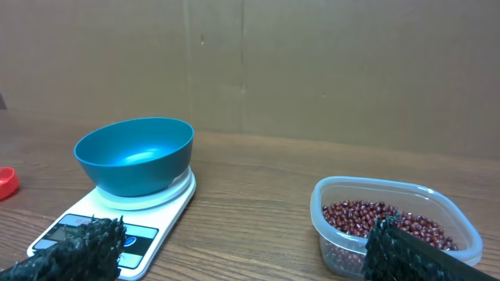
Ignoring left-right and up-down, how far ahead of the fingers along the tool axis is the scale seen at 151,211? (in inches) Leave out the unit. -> 7.9
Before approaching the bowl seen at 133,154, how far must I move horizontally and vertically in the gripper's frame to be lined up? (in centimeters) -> left by 20.3, down by 13.7
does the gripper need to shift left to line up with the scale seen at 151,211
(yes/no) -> Yes.
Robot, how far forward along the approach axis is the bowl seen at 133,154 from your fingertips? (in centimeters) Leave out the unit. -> 31.7
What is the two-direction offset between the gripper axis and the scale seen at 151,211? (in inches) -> left by 5.2, down by 6.4
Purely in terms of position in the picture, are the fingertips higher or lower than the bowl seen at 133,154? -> Lower.
